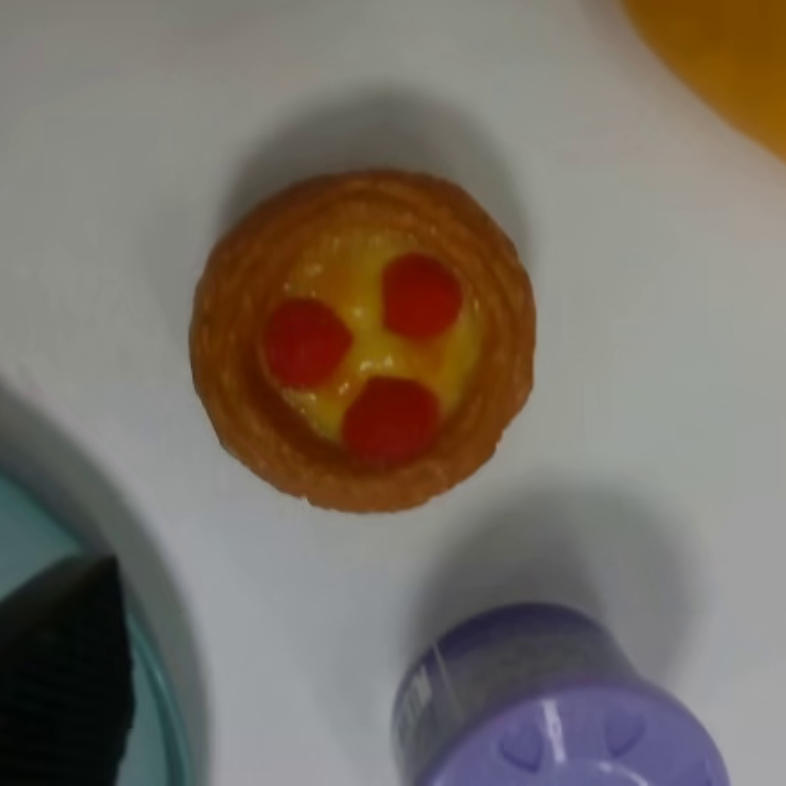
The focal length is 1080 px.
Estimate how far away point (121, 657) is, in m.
0.116
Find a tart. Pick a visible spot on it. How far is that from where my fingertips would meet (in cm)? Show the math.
Where the fingertips would meet: pixel (541, 639), depth ≈ 12.0 cm
Tart: pixel (360, 339), depth ≈ 21.7 cm
Forward = object depth - fingertip depth = 21.7 - 12.0 = 9.7 cm
Right of the fingertips ≈ -3.2 cm
Down from the fingertips ≈ -3.5 cm
Total distance = √(forward² + right² + down²) = √(9.7² + (-3.2)² + (-3.5)²) = 10.8 cm
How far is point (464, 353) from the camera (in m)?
0.224
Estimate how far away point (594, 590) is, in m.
0.268
